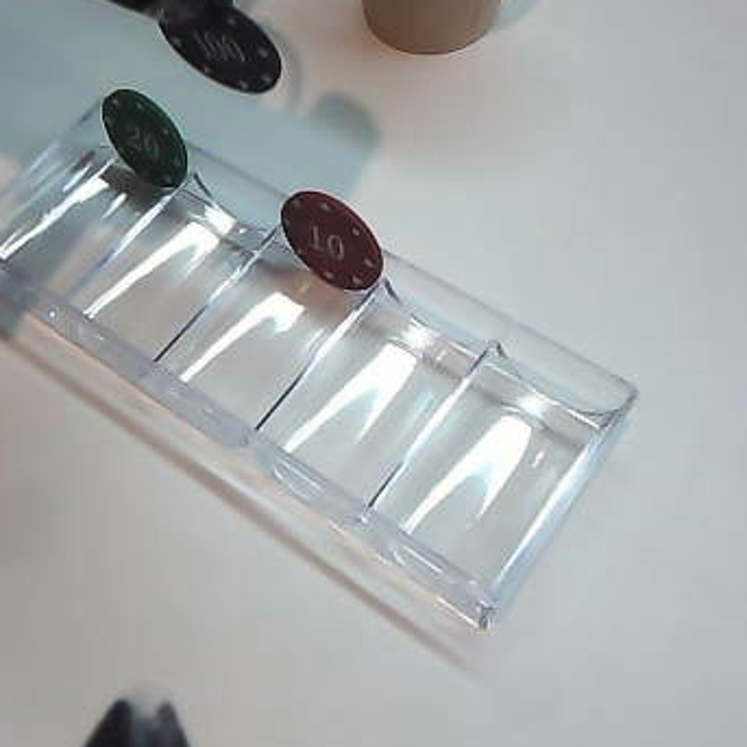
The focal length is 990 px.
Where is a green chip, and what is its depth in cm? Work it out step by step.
Location: (142, 131)
Opposite edges: (114, 91), (176, 184)
Size in the image = sqrt((176 - 114)**2 + (184 - 91)**2) = 112 px
True size ~ 3.8 cm
Distance from the camera = focal length * true size / size in the image = 990 * 3.8 / 112 = 33.6 cm
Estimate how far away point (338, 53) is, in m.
0.389
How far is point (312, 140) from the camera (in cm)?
36.7
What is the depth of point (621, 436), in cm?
29.3
